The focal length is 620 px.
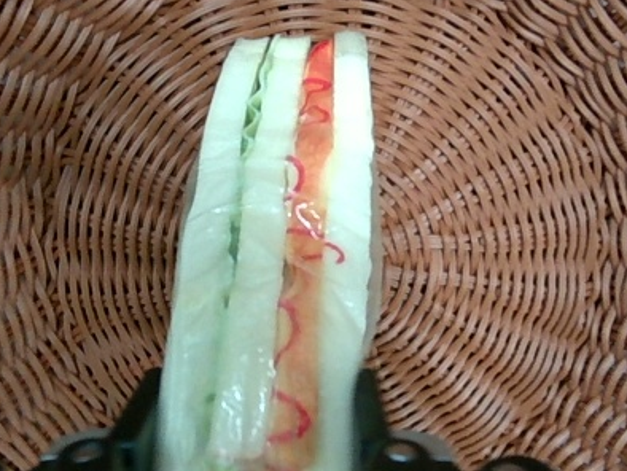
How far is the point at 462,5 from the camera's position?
0.735 feet

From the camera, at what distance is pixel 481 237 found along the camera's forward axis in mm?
239

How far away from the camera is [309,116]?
16.4 centimetres

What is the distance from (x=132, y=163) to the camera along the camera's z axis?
9.26 inches

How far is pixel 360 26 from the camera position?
0.736ft

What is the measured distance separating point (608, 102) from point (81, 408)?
23.0 cm

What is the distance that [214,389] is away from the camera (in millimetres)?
138

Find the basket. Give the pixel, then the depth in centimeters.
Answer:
(562,210), 23.6 centimeters

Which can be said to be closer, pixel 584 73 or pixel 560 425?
pixel 584 73

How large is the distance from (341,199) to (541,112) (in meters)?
0.116

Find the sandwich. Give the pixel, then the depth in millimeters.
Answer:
(280, 239), 149 millimeters

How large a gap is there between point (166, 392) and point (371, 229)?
0.062 metres

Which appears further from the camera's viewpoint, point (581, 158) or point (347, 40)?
point (581, 158)

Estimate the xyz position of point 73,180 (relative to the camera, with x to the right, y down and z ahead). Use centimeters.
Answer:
(-9.2, -2.1, 23.5)

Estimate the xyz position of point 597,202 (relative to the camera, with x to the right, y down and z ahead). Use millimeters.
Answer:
(109, -13, 237)

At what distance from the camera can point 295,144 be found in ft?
0.524

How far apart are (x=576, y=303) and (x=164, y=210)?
164mm

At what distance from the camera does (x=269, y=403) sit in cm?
13.8
